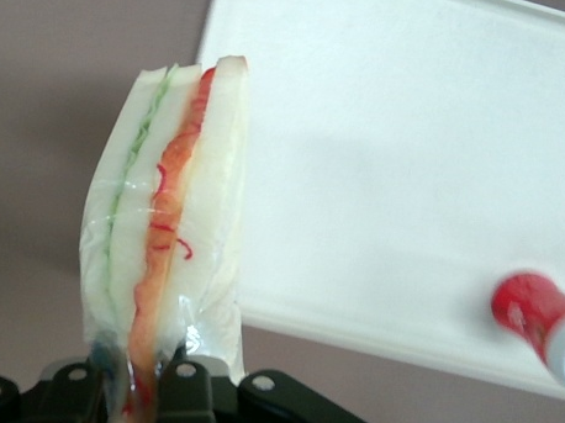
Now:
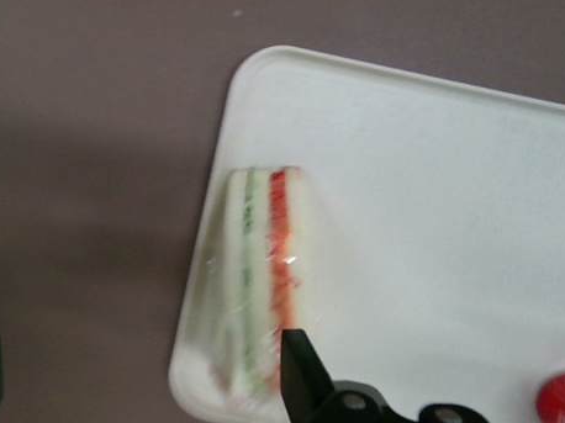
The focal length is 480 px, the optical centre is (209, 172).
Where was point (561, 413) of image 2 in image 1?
[513, 306]
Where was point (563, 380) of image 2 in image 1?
[519, 278]
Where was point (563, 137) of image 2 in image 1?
[546, 43]
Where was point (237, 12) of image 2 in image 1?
out of view
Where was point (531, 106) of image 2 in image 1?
[518, 9]
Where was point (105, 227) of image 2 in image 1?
[86, 116]
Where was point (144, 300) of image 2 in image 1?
hidden
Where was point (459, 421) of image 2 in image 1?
on the gripper
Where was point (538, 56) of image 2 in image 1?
out of view
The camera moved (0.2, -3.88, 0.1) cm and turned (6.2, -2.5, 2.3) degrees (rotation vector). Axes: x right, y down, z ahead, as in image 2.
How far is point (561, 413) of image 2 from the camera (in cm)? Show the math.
Same point in image 1: (513, 306)
Lens distortion: small
With the camera's turn undone = (513, 306) rotated by (-6.2, 2.5, -2.3) degrees = (562, 355)
Shift in y = 355 - 413 = -58 px
Pixels from centre = 355 - 172 = 183 px
Depth = (focal length * move down - pixels from centre * move ahead) / shift = (480 * (-3.88) - 183 * 0.1) / (-58) = (-1862.4 - 18.3) / (-58) = -1880.7 / (-58) = 32.4 cm
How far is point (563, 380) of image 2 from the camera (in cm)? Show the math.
Same point in image 1: (519, 278)
Lens distortion: small
With the camera's turn undone = (519, 278) rotated by (-6.2, 2.5, -2.3) degrees = (565, 324)
Shift in y = 324 - 380 = -56 px
Pixels from centre = 324 - 172 = 152 px
Depth = (focal length * move down - pixels from centre * move ahead) / shift = (480 * (-3.88) - 152 * 0.1) / (-56) = (-1862.4 - 15.2) / (-56) = -1877.6 / (-56) = 33.5 cm
